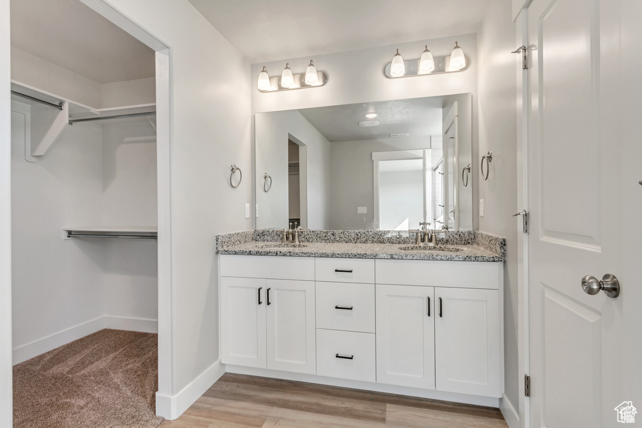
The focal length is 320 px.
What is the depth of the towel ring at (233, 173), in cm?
234.0
